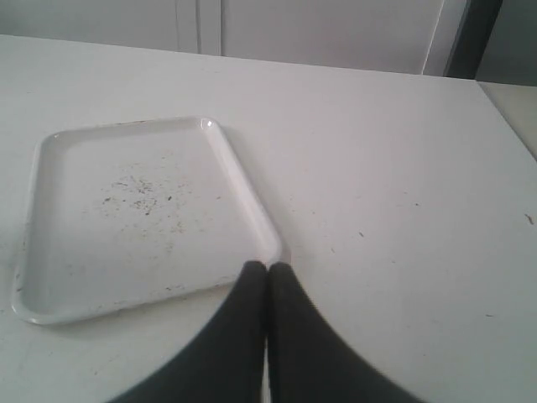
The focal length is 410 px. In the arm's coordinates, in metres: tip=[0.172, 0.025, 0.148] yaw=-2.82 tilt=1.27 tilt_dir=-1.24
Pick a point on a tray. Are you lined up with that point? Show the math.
Tray: at (51, 276)
Going straight down, the gripper lands: below the picture
Error right in the picture ~ -0.161 m
Error up in the picture ~ 0.133 m
Picture right, in the arm's axes = (cos(yaw), sin(yaw)) = (cos(-2.82), sin(-2.82)) = (-0.949, -0.316)
Picture up, in the arm's axes = (-sin(yaw), cos(yaw)) = (0.316, -0.949)
Move = error right * picture right + error up * picture up = -0.161 * (-0.949, -0.316) + 0.133 * (0.316, -0.949) = (0.195, -0.075) m
Goal = tip + move = (0.172, 0.025) + (0.195, -0.075) = (0.367, -0.050) m
Length of the move = sqrt(0.195**2 + (-0.075)**2) = 0.209 m
Lined up (within 0.02 m)? 0.209 >= 0.02, so no
